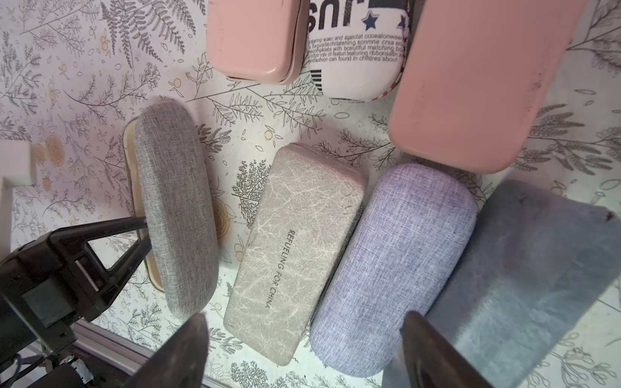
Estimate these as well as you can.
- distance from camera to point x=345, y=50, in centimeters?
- About 15.6 centimeters
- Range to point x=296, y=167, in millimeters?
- About 174 millimeters
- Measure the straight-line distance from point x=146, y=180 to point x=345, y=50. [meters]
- About 0.157 meters
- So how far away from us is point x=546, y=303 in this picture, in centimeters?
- About 11.4 centimeters
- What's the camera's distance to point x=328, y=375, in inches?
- About 9.3 inches
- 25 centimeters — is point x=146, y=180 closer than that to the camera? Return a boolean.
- True
